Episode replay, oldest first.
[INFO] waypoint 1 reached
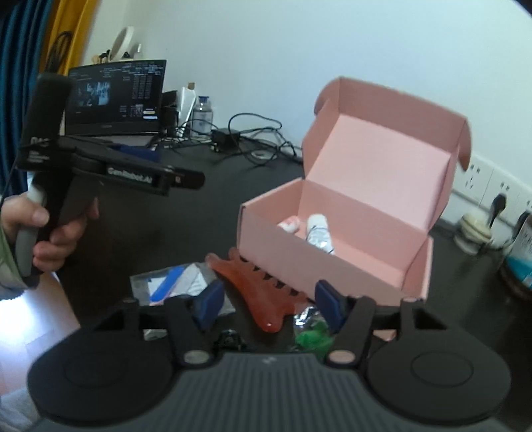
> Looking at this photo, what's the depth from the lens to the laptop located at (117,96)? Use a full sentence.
The photo places the laptop located at (117,96) at a depth of 58.1 centimeters.
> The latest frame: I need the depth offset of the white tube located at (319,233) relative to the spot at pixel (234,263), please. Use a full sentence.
The front-to-back separation from the spot at pixel (234,263) back to the white tube located at (319,233) is 4.5 centimeters.
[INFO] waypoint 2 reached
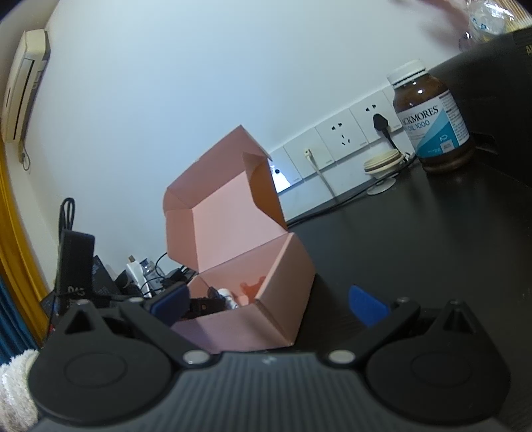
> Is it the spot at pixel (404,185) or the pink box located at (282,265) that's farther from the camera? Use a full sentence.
Of the spot at pixel (404,185) and the pink box located at (282,265), the one sitting further away is the spot at pixel (404,185).
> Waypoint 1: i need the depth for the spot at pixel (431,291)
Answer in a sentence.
The distance from the camera to the spot at pixel (431,291) comes out to 24.4 centimeters.
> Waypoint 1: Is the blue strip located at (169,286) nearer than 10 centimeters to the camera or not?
No.
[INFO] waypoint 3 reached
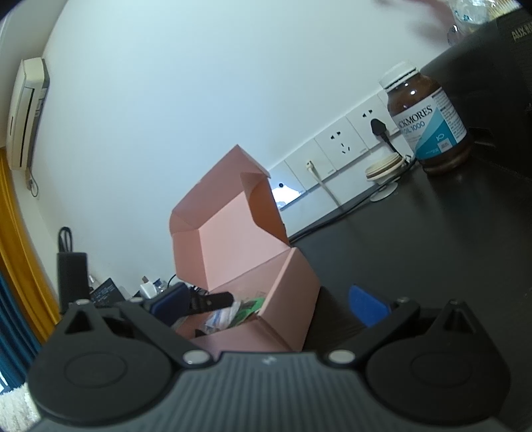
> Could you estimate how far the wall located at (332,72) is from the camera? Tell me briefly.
The depth of the wall located at (332,72) is 43.8 centimeters.
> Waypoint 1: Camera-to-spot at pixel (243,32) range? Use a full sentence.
Measured from the camera, the spot at pixel (243,32) is 57.3 centimeters away.
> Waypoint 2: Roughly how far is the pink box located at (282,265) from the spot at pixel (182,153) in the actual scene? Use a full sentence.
Measured in 3D, the distance from the pink box located at (282,265) to the spot at pixel (182,153) is 53.9 centimeters.
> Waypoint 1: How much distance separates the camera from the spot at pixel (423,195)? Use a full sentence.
The distance from the camera to the spot at pixel (423,195) is 24.2 centimeters.
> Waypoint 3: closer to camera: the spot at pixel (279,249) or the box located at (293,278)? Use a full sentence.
From the camera's viewpoint, the closer of the spot at pixel (279,249) and the box located at (293,278) is the box located at (293,278).
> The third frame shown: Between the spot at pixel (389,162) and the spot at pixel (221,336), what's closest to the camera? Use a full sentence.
Of the spot at pixel (221,336) and the spot at pixel (389,162), the one nearer the lens is the spot at pixel (221,336).
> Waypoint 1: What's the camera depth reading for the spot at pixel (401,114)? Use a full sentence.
The camera is separated from the spot at pixel (401,114) by 25.0 centimeters.
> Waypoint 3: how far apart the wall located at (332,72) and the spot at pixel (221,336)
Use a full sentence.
The segment joining the wall located at (332,72) and the spot at pixel (221,336) has a length of 52.2 centimeters.
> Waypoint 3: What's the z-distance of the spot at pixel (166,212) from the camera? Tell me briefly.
The spot at pixel (166,212) sits 74.7 centimeters from the camera.
